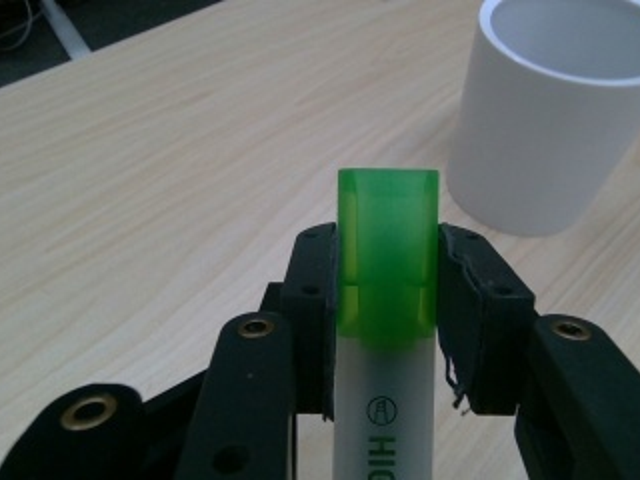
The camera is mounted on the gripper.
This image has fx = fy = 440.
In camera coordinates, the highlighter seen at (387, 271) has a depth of 9.5 cm.
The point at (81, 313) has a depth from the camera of 22.3 cm.
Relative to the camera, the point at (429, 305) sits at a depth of 9.5 cm.
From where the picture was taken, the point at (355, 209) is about 9.5 cm away.
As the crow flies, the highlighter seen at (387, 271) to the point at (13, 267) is 23.4 cm.
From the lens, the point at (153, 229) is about 25.2 cm away.
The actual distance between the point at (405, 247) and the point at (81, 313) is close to 19.1 cm.
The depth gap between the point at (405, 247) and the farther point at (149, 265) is 14.3 cm.
